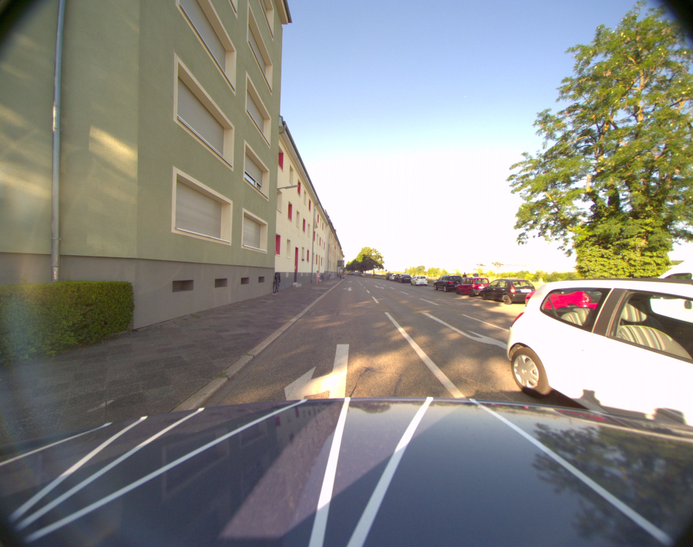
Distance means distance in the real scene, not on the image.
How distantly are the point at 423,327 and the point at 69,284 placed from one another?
8248 mm

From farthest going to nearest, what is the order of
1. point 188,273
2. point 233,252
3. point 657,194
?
point 657,194
point 233,252
point 188,273

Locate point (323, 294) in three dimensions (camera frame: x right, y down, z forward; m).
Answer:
(-1.76, 1.31, 17.62)

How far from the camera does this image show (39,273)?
4.56m

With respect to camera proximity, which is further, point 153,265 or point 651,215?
point 651,215

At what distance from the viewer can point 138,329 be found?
5.53 metres

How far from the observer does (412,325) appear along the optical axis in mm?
7623

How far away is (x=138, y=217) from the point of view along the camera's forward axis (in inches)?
212

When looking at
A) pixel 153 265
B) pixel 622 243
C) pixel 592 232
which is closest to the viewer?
pixel 153 265

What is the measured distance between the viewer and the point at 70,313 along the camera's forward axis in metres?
3.95

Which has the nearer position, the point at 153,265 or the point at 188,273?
the point at 153,265

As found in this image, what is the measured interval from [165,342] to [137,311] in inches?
41.0

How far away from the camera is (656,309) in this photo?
1.93 meters

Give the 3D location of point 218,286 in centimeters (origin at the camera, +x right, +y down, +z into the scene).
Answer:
(-497, 40, 931)

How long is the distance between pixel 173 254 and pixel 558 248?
81.1 ft

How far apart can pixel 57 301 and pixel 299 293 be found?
44.5 ft

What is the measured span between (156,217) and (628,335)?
832cm

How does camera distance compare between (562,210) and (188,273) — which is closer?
(188,273)

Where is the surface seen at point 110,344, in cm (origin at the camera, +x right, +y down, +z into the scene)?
(-473, 135, 485)

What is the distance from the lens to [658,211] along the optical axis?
1314 centimetres

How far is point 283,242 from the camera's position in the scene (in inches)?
695

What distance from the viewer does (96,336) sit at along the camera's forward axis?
442 centimetres

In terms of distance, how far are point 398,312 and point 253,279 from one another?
7.10 metres
